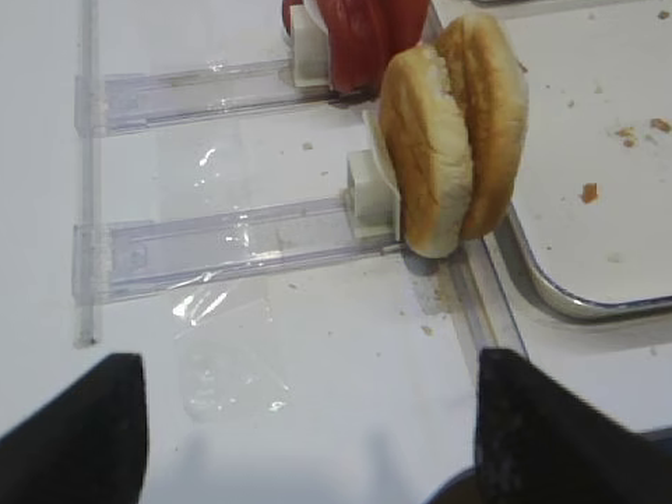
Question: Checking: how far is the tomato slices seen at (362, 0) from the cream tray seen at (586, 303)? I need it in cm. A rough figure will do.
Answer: 18

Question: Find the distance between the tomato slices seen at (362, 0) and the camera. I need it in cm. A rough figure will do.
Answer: 34

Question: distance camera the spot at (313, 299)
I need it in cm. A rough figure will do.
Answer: 31

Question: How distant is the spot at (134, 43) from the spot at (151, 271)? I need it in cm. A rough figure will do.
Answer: 16

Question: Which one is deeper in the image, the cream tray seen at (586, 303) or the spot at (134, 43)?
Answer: spot at (134, 43)

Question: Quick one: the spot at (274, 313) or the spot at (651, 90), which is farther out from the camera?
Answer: spot at (651, 90)

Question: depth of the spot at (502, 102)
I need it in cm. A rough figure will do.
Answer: 25

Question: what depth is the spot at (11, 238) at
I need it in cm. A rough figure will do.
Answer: 33

